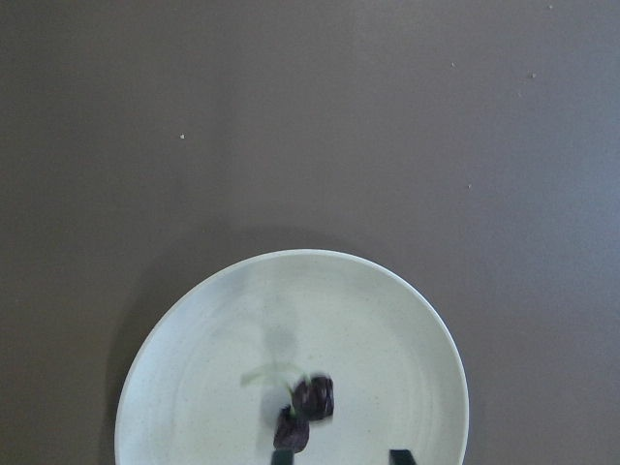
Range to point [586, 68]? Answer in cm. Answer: 32.1 cm
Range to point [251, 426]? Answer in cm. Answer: 26.8 cm
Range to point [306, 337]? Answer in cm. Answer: 27.3 cm
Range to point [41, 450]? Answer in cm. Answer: 25.0 cm
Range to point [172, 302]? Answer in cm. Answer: 26.5 cm
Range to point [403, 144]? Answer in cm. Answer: 29.4 cm
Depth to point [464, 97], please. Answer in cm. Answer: 30.3 cm
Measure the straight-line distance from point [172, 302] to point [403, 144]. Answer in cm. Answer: 17.5 cm
